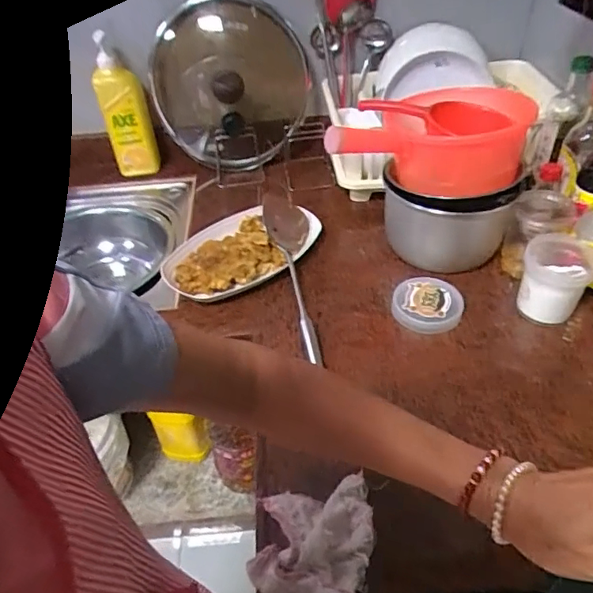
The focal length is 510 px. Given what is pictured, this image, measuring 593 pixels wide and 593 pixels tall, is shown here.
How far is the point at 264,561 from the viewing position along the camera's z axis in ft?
1.62

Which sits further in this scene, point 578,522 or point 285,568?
point 285,568

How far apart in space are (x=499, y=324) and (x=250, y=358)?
48.9 cm

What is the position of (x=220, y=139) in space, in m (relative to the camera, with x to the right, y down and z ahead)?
(-0.153, -0.317, 1.021)

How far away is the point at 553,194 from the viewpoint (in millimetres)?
790

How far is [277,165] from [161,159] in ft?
0.83

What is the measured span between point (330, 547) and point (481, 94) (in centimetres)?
67.7

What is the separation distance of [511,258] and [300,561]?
57.4 centimetres

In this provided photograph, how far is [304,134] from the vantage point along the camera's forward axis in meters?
1.02

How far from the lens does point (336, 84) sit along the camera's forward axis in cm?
102.3

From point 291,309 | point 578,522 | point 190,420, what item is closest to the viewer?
point 578,522

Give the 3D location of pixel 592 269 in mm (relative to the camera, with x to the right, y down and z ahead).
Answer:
(416, -38, 711)

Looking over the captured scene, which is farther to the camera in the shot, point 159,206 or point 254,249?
point 159,206

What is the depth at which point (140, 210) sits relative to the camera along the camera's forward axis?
102.5 cm

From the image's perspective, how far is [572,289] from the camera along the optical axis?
27.08 inches

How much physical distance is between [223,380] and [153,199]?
742mm

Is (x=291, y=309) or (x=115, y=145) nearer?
(x=291, y=309)

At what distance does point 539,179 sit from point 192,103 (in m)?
0.69

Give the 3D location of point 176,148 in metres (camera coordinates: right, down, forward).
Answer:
(-0.251, -0.311, 1.060)

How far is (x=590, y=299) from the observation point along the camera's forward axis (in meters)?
0.77

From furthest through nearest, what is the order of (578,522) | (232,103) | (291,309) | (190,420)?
(190,420), (232,103), (291,309), (578,522)

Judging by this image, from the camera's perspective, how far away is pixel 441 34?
92.3 cm

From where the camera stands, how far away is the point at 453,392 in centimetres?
67.2
